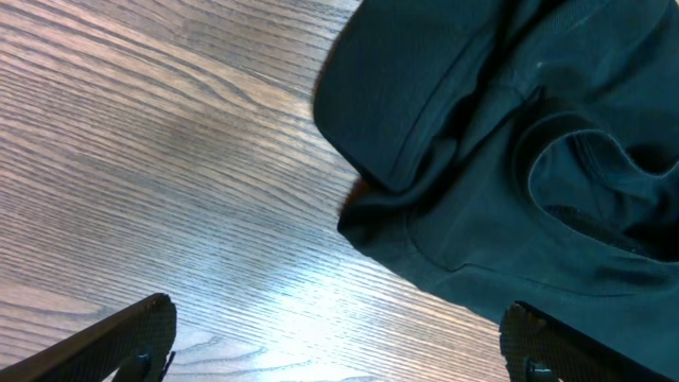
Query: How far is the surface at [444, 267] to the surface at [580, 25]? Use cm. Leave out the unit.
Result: 14.6
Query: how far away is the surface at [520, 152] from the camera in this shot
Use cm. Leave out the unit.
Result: 18.4
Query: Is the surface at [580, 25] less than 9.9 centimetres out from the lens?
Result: Nope
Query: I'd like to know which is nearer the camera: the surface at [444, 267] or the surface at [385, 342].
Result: surface at [444, 267]
